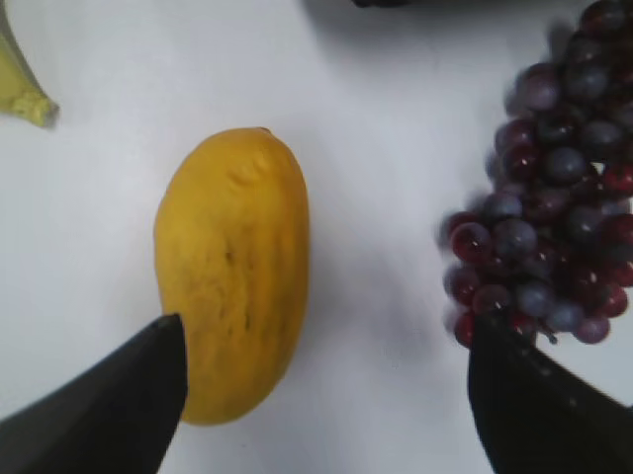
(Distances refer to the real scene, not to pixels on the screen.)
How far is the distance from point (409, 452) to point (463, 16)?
18.5 cm

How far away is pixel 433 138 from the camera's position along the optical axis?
204mm

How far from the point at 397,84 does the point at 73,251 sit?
0.473 ft

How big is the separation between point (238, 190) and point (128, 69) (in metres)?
0.079

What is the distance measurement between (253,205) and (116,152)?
0.073 m

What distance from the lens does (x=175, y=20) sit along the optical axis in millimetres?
190

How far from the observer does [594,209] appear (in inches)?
7.13

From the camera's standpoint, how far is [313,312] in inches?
7.86

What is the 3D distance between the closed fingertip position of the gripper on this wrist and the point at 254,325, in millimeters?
37

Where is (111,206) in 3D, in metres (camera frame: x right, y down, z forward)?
(-0.080, -0.006, 0.188)

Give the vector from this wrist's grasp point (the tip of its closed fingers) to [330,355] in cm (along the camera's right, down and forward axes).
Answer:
(0.3, 2.2, 8.1)

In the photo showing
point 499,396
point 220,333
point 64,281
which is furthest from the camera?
point 64,281

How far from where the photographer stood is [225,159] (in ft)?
0.507

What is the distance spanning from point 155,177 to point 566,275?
0.527 feet

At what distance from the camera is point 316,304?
0.200 m

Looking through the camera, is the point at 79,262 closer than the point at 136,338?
No

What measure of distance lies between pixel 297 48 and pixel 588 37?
4.57 inches

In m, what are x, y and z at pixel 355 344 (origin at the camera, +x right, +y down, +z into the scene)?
(0.015, 0.050, 0.202)

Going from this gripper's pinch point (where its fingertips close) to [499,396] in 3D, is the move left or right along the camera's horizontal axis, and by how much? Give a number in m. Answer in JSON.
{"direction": "right", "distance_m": 0.035}

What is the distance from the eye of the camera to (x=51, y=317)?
0.186 metres

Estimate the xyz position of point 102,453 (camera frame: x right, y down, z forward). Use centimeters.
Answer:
(-3.6, 3.8, 8.0)

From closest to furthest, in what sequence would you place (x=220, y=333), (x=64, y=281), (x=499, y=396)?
(x=499, y=396), (x=220, y=333), (x=64, y=281)

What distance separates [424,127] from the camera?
20.4 cm

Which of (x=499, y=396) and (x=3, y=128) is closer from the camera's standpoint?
(x=499, y=396)

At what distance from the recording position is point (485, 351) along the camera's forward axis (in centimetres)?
10.8

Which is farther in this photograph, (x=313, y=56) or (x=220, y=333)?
(x=313, y=56)

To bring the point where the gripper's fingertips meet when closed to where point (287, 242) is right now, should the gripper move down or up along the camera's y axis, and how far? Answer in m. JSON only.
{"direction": "up", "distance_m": 0.026}
